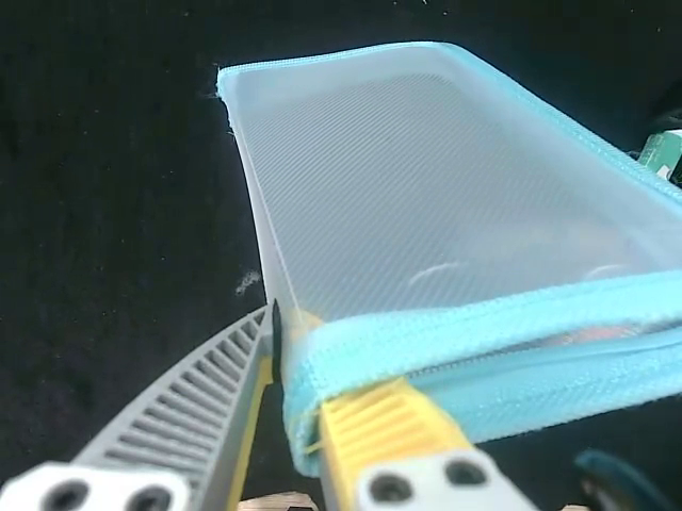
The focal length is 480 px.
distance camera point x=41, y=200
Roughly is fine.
~26 cm.
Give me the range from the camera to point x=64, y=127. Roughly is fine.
~26 cm.
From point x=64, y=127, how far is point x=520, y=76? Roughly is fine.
~25 cm.
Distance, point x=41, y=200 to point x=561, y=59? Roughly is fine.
~29 cm.
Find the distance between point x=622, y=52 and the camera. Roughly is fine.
~27 cm.
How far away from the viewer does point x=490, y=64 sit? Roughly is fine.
~27 cm.
